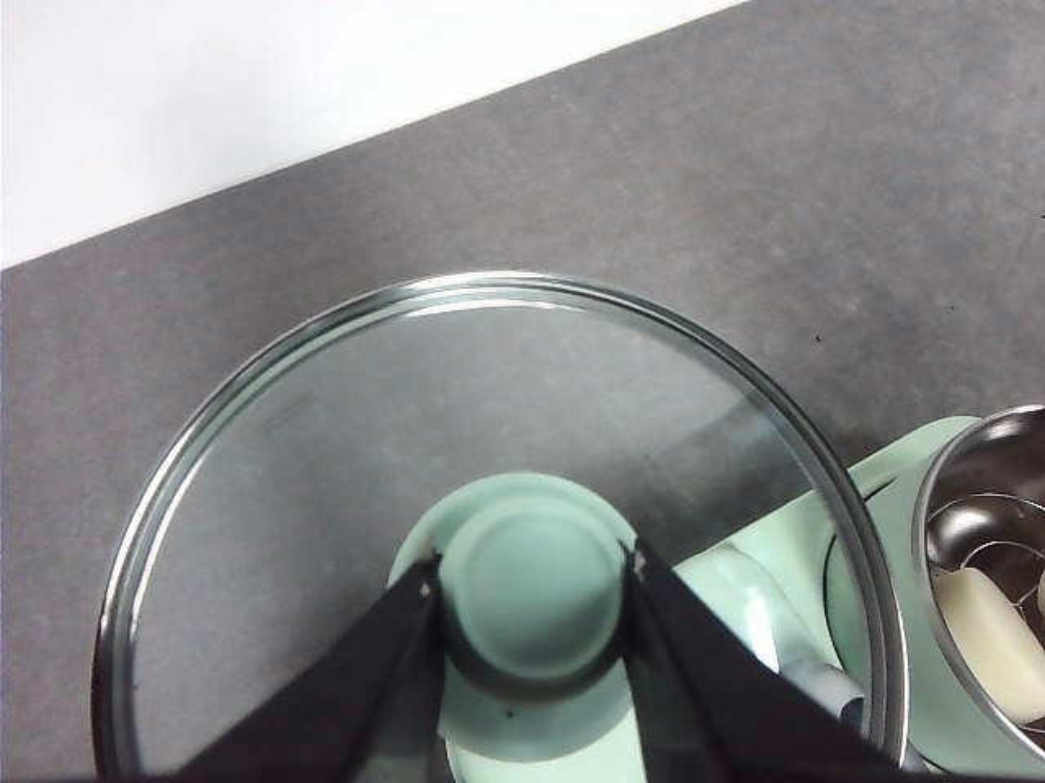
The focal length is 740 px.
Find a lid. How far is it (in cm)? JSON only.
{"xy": [426, 387], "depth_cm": 48.2}
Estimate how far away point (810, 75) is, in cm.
60.5
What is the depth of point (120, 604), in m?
0.142
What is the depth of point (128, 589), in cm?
14.3
